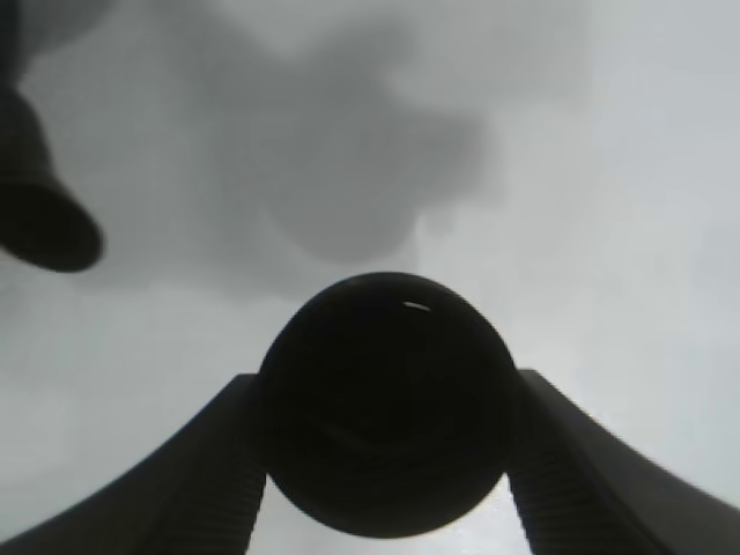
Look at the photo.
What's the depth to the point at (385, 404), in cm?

11.7 centimeters

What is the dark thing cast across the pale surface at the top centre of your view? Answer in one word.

Shadow

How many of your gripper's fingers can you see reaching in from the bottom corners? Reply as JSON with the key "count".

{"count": 2}

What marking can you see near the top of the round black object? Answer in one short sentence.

There is a small, pale streak of reflected light near its top.

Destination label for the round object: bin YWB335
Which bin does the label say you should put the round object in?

Bin YWB335

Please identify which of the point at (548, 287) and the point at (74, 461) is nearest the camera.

the point at (74, 461)

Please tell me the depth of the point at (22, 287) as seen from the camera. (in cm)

17.6 centimeters

